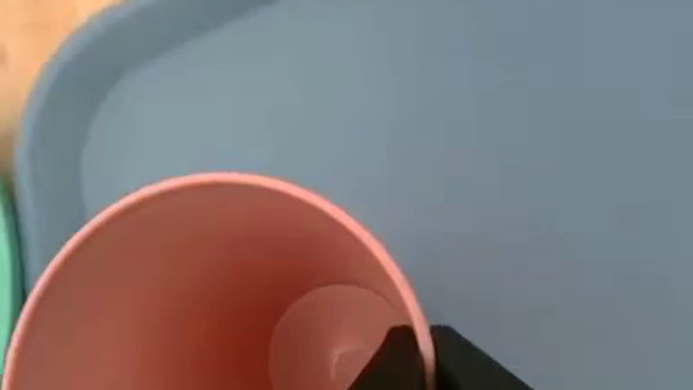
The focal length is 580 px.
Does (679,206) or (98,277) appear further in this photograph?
(679,206)

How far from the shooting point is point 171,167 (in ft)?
0.85

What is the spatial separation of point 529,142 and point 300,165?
0.298ft

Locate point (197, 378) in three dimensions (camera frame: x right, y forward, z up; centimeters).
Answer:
(-3.8, 14.5, -4.7)

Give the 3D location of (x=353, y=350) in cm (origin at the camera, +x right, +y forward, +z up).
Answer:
(0.2, 16.5, -4.5)

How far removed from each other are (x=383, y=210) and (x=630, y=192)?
0.289 feet

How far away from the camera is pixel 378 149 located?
23.0cm

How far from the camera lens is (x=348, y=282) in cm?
16.0

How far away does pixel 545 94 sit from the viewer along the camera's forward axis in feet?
0.70

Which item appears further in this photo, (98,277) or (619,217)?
(619,217)

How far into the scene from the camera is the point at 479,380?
0.258 ft

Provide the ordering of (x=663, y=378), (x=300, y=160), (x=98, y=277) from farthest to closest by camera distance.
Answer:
1. (x=300, y=160)
2. (x=663, y=378)
3. (x=98, y=277)

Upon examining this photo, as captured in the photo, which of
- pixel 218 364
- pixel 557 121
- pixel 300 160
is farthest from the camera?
pixel 300 160

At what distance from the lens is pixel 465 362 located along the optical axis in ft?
0.28

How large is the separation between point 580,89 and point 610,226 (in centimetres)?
5.2

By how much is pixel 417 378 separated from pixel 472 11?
0.18m

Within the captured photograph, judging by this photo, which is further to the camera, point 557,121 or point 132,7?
point 132,7

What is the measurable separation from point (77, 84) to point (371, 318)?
0.630ft

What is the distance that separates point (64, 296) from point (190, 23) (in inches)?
7.32

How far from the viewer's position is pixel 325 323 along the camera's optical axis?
0.548 ft

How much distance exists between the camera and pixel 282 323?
0.555ft

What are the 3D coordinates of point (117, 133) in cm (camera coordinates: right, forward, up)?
(-10.7, 27.4, 2.8)

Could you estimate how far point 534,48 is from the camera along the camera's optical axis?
0.722 ft
